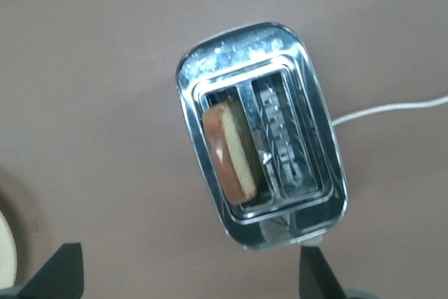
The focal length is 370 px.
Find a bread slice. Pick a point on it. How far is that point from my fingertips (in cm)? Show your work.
Where the fingertips would meet: pixel (195, 254), depth ≈ 16.4 cm
Bread slice: pixel (229, 138), depth ≈ 38.0 cm
Ahead = object depth − fingertip depth = 38.0 − 16.4 = 21.6 cm
Right of the fingertips ≈ 2.1 cm
Down from the fingertips ≈ -4.1 cm
Straight-line distance = √(ahead² + right² + down²) = √(21.6² + 2.1² + (-4.1)²) = 22.1 cm
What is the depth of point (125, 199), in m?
0.629
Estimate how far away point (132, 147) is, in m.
0.618
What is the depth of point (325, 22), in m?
0.565
